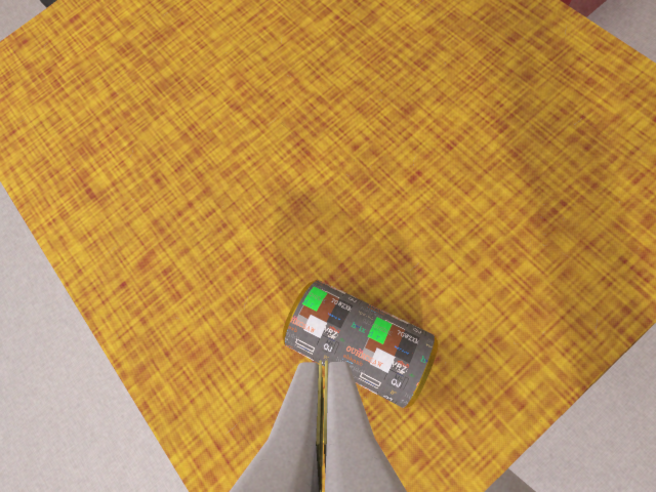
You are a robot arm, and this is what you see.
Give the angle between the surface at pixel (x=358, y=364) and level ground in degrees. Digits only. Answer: 32
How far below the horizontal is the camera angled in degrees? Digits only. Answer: 73
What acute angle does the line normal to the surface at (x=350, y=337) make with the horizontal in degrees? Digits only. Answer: 87
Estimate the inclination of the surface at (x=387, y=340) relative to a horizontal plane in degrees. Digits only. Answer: 17
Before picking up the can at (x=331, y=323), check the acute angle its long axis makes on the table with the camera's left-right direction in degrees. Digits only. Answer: 26
